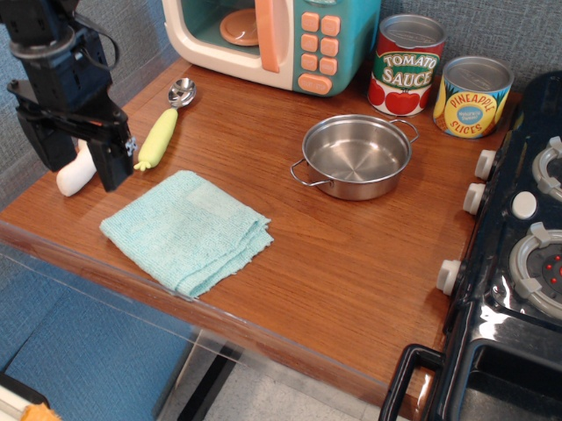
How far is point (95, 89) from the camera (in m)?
0.37
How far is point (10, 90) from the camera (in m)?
0.38
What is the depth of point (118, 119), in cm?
35.2
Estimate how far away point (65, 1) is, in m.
0.32
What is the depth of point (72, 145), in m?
0.43
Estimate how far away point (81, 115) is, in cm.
35.7
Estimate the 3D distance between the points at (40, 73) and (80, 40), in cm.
3.3
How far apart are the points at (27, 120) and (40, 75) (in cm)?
5.3
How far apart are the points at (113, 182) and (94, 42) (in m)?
0.10
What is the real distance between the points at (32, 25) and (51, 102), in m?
0.06
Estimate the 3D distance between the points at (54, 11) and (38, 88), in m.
0.06
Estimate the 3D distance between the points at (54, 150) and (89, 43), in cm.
9.7
